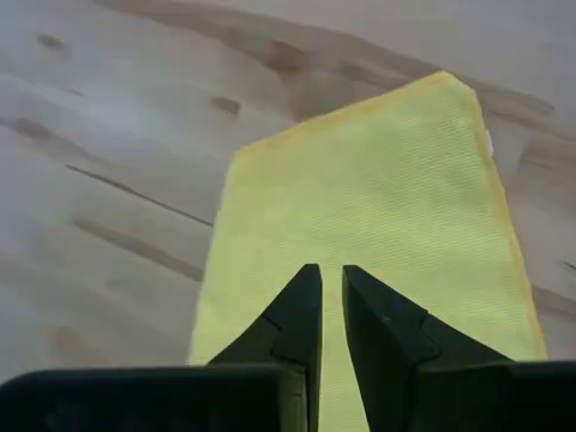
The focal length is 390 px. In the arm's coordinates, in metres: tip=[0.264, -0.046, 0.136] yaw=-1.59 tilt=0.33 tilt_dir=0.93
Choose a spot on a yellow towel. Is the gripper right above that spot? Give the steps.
Yellow towel: pixel (367, 190)
Spot straight below the gripper: (380, 205)
Offset right in the image ≈ -0.008 m
Offset up in the image ≈ 0.010 m
Image right, in the arm's axes = (cos(yaw), sin(yaw)) = (cos(-1.59), sin(-1.59)) = (-0.019, -1.000)
Image up, in the arm's axes = (-sin(yaw), cos(yaw)) = (1.000, -0.019)
Move = offset right × image right + offset up × image up = -0.008 × (-0.019, -1.000) + 0.010 × (1.000, -0.019) = (0.010, 0.008) m
New position = tip + move = (0.264, -0.046) + (0.010, 0.008) = (0.274, -0.038) m
Distance to move = √(0.010² + 0.008²) = 0.013 m
Lined up (within 0.02 m)? 0.013 < 0.02, so yes
